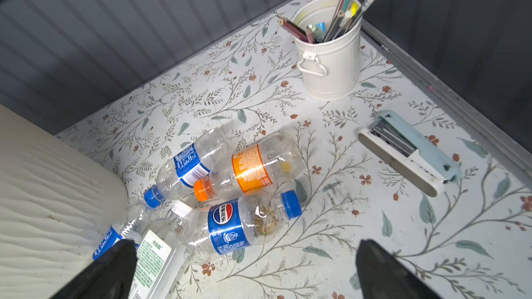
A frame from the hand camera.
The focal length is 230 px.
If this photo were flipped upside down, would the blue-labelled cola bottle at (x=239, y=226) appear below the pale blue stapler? no
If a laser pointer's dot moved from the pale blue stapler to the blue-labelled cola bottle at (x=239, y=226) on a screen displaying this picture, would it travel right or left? left
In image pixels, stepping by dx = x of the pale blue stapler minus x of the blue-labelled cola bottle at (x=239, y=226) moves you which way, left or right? right
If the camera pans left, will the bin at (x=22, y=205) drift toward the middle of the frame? yes
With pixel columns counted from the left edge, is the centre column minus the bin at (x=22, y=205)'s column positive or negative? positive
